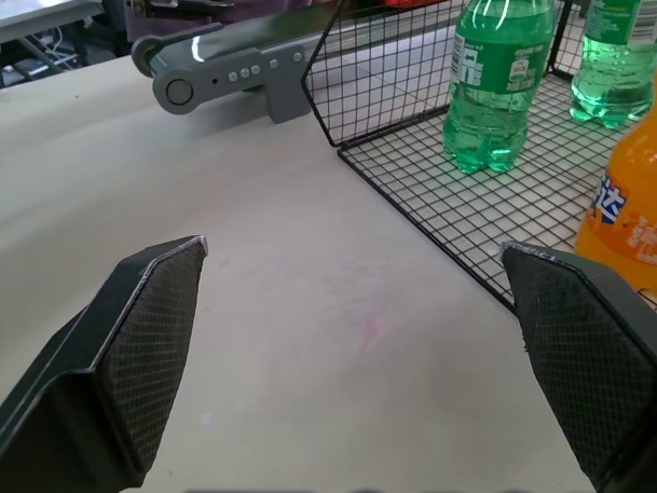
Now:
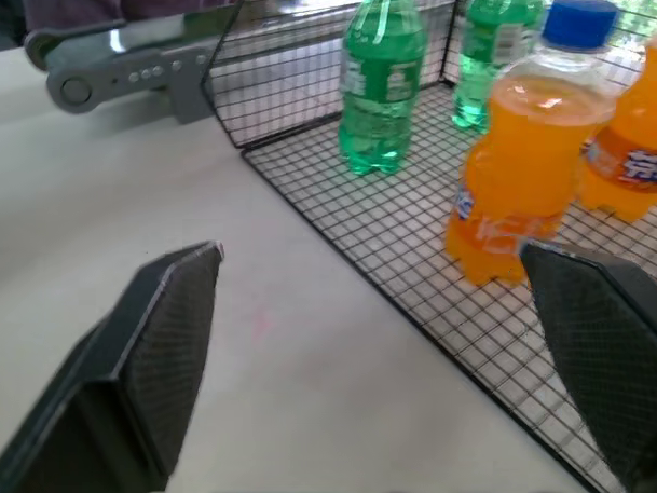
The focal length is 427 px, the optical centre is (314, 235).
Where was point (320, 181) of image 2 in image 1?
[425, 180]
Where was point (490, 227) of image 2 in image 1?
[647, 231]
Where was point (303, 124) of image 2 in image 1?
[402, 121]
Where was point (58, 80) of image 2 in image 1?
[163, 81]
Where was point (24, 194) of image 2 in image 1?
[130, 193]
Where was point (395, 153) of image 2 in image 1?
[509, 150]
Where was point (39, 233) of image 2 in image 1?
[145, 231]
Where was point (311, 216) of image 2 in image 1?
[417, 217]
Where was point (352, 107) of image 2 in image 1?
[463, 99]
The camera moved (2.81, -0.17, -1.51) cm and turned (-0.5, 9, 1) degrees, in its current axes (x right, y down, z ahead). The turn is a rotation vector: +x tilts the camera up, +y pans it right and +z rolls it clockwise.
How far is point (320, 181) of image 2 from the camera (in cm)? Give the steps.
In image 1: (425, 180)
Lens distortion: small
Corrected for the turn = (425, 180) rotated by (0.5, -9, -1) degrees = (355, 176)
Disparity in x = 355 - 320 = 35 px
Pixels from centre = 355 - 314 = 41 px
Depth = (focal length · move right - pixels from centre · move ahead) / disparity = (427 · 2.81 - 41 · (-1.51)) / 35 = (1199.87 - (-61.91)) / 35 = 1261.78 / 35 = 36.1 cm
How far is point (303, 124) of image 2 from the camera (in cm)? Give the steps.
In image 1: (402, 121)
Lens distortion: small
Corrected for the turn = (402, 121) rotated by (0.5, -9, -1) degrees = (332, 118)
Disparity in x = 332 - 303 = 29 px
Pixels from centre = 332 - 314 = 18 px
Depth = (focal length · move right - pixels from centre · move ahead) / disparity = (427 · 2.81 - 18 · (-1.51)) / 29 = (1199.87 - (-27.18)) / 29 = 1227.05 / 29 = 42.3 cm
